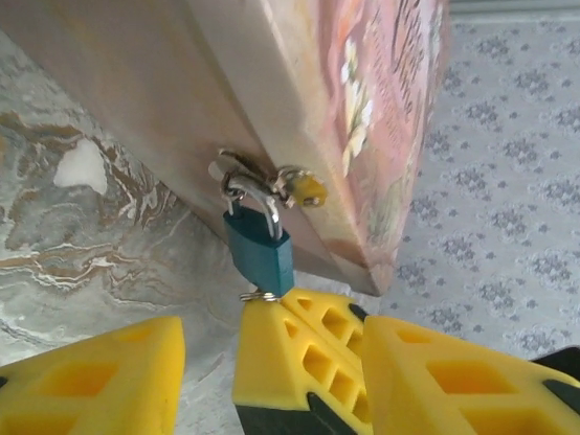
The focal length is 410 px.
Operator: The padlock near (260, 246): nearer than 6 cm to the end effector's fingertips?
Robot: yes
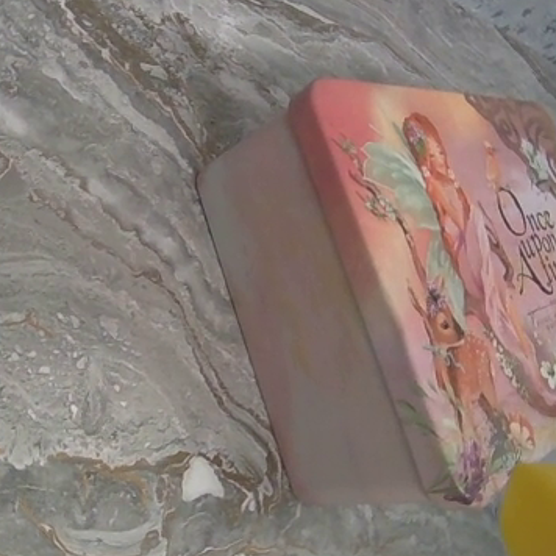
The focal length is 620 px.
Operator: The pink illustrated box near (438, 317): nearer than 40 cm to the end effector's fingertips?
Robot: yes
